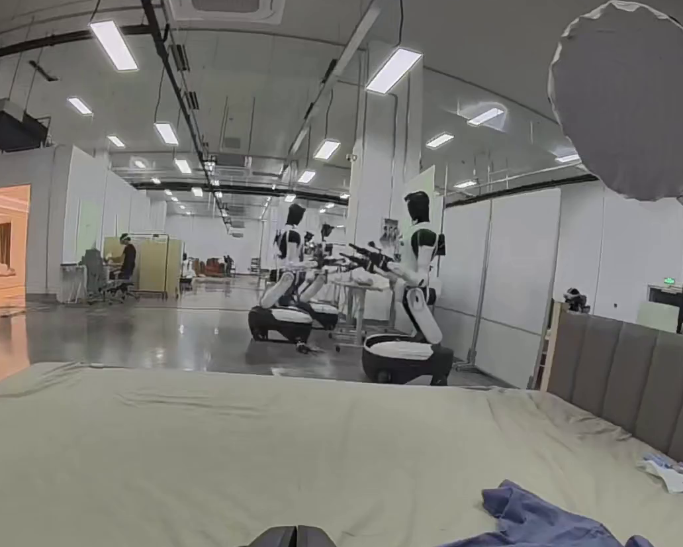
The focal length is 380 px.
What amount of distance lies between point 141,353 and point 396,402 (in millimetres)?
3105

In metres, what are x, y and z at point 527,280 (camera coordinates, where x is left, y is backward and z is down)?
(-1.631, -3.103, -0.011)

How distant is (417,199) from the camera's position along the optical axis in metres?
2.985

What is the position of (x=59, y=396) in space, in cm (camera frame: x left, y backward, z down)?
(70.4, -72.2, 27.0)

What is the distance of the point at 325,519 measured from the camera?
0.435m

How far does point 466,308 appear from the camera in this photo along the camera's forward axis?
13.236ft

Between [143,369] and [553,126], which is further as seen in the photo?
[553,126]

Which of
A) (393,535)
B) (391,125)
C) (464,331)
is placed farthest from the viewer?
(391,125)

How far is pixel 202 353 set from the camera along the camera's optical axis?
345.5cm

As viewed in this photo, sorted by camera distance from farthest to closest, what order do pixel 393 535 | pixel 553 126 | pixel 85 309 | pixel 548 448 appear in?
1. pixel 553 126
2. pixel 85 309
3. pixel 548 448
4. pixel 393 535

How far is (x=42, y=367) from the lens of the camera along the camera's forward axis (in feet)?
3.004

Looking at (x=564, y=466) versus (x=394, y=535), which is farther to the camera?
(x=564, y=466)

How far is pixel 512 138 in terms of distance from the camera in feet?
28.210

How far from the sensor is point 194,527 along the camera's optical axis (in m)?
0.371

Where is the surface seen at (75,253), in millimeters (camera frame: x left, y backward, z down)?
(5050, -6112, -671)

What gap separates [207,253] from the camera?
25.716 feet

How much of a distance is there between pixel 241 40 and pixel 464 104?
15.532 ft

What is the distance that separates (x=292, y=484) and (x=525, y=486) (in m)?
0.445

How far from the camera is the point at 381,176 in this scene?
21.781 feet

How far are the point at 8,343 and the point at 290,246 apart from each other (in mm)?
3404

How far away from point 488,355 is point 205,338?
10.265 ft

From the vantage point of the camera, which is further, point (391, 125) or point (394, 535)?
point (391, 125)

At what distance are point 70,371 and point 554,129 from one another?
10054 millimetres
